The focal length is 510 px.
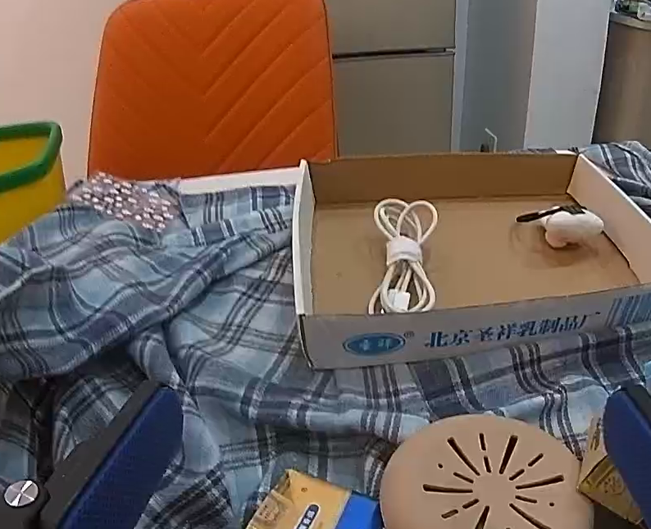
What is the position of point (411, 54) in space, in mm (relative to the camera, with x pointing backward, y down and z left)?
(-1040, -467, -185)

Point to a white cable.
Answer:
(404,264)

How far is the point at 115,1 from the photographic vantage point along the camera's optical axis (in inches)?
51.32

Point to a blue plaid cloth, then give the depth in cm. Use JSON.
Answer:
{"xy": [6, 317], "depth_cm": 20.1}

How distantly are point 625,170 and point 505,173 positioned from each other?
0.17 metres

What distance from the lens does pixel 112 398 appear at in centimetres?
23.8

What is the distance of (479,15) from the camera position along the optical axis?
1397mm

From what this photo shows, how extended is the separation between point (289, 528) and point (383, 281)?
177 millimetres

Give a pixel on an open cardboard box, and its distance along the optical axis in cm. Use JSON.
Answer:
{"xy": [474, 330], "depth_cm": 25.3}

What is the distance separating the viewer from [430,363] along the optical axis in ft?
0.85

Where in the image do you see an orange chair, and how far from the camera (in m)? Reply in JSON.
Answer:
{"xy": [216, 79], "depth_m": 0.637}

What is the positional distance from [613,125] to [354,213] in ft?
4.35

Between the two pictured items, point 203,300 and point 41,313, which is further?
point 203,300

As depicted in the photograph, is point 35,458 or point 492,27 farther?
point 492,27

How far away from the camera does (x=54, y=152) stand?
0.35 m

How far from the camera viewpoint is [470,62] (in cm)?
153.6

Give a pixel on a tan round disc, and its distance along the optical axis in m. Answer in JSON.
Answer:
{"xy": [486, 502], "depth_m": 0.157}

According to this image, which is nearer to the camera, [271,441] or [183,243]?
[271,441]

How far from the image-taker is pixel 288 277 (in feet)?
1.13

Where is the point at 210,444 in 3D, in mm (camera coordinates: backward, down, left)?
(-213, 80, 53)

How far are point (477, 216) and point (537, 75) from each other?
3.287 feet

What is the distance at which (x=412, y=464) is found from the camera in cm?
17.1
